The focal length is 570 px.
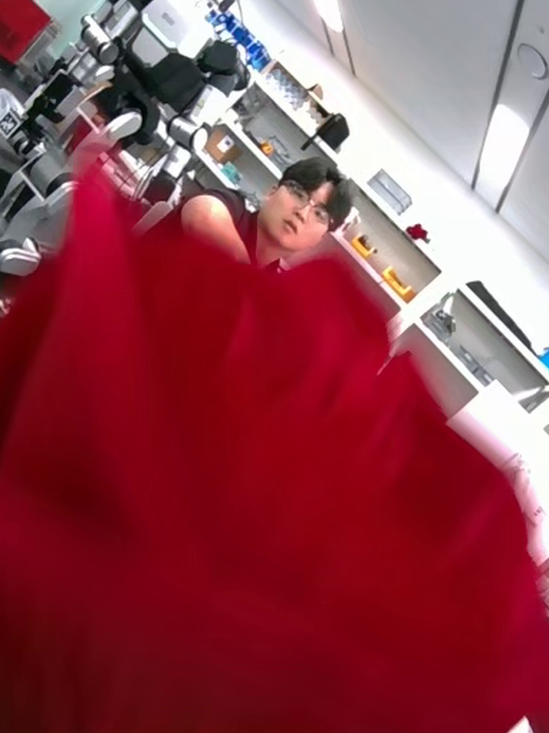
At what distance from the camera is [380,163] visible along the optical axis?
569.8 cm

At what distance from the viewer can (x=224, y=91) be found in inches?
81.52

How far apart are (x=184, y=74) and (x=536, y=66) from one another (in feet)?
8.311

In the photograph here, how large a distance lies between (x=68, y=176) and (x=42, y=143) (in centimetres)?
17.8

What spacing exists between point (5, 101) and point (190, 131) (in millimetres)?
3288

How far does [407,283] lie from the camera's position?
5.493 meters

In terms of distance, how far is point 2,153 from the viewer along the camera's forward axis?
3390mm

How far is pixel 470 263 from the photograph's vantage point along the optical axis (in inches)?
209.84

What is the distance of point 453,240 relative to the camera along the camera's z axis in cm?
539.6

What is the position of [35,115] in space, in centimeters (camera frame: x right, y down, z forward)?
(-89.7, -94.3, 208.5)

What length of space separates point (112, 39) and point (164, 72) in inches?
9.74

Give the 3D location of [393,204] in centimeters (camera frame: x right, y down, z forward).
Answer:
(118.0, -161.5, 557.6)

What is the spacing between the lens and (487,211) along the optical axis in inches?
210.69

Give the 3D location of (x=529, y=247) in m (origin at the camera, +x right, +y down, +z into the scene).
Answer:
(2.382, -1.111, 5.212)

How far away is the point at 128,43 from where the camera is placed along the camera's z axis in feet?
6.369

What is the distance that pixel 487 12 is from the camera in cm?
344.2
